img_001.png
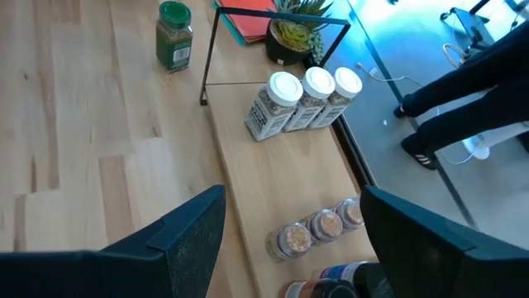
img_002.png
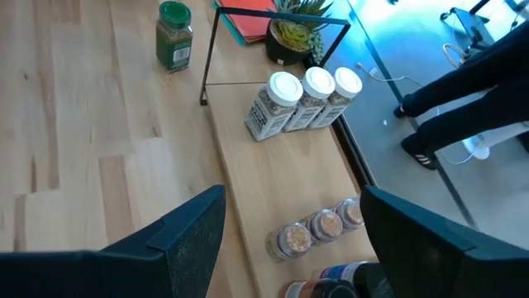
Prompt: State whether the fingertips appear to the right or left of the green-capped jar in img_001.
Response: right

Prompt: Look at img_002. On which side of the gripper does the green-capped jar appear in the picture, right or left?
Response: left

